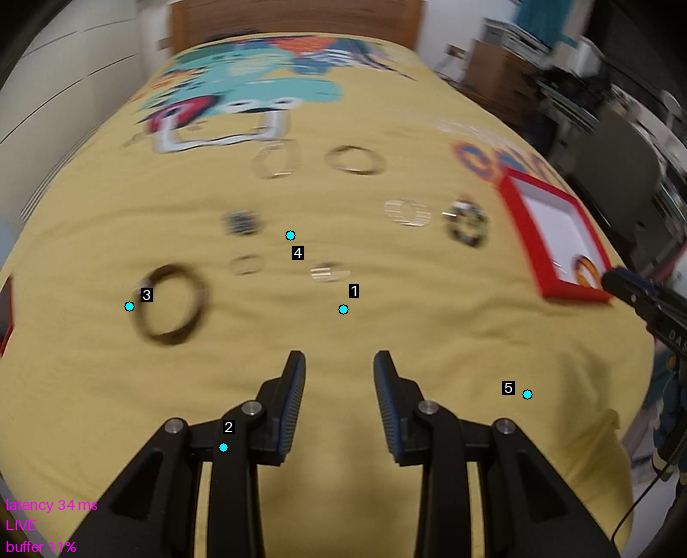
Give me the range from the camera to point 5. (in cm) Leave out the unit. 18.3
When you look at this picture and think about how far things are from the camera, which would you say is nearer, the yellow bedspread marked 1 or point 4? yellow bedspread marked 1
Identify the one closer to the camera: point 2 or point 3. point 2
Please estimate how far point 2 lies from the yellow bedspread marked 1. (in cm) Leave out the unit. 16.3
